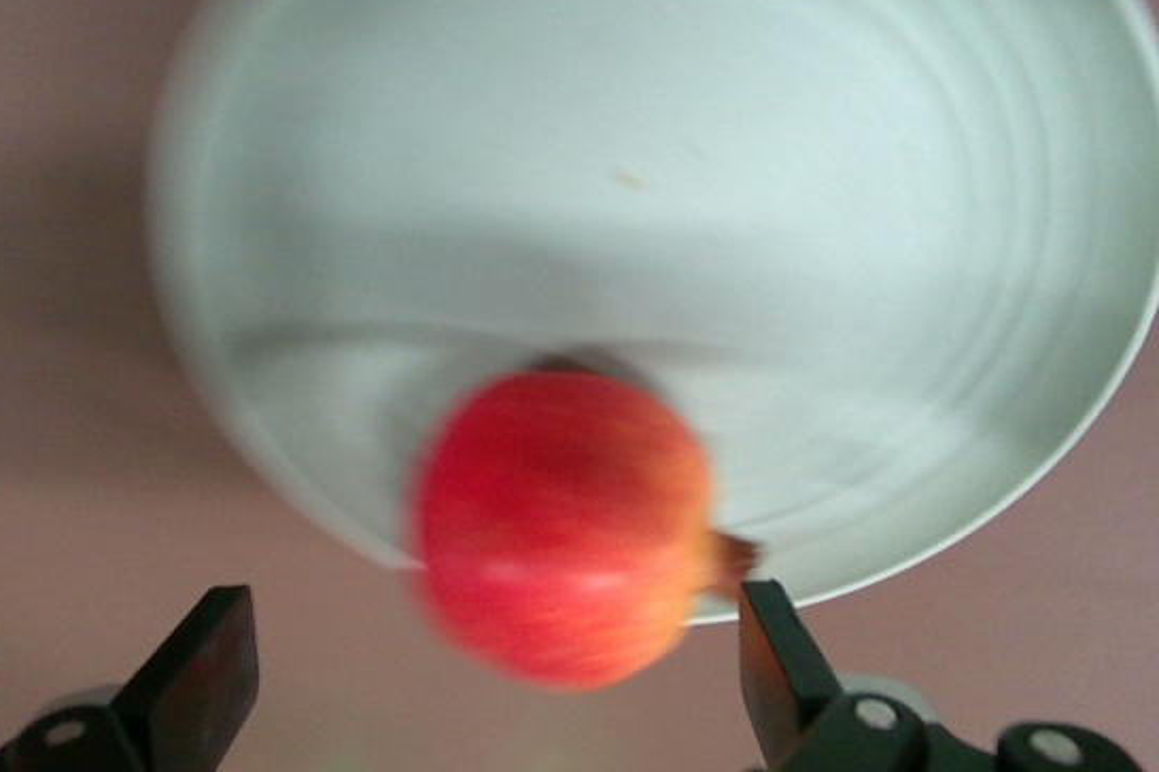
**Question:** How wide does the hand have to open to take the pomegranate?
(A) 2.7 centimetres (B) 12.8 centimetres (C) 7.6 centimetres (D) 4.5 centimetres
**Answer:** C

